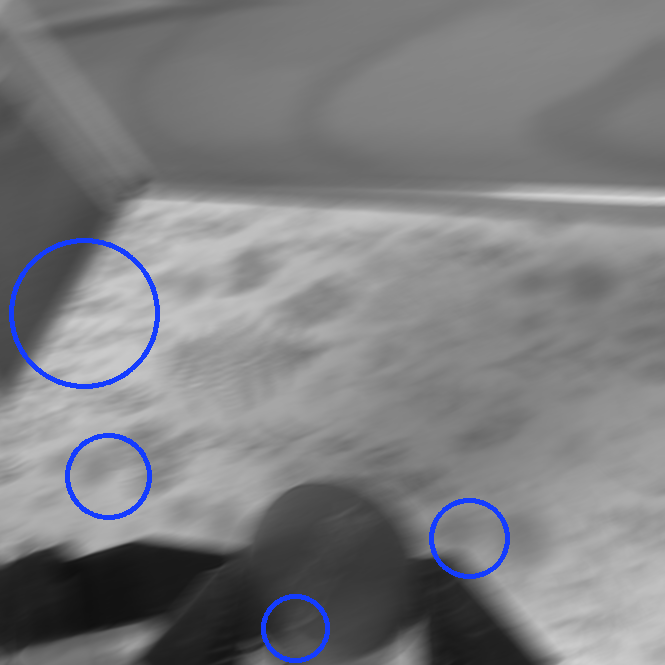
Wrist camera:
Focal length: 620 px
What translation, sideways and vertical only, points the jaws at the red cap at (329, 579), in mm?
left: 0 mm / up: 4 mm
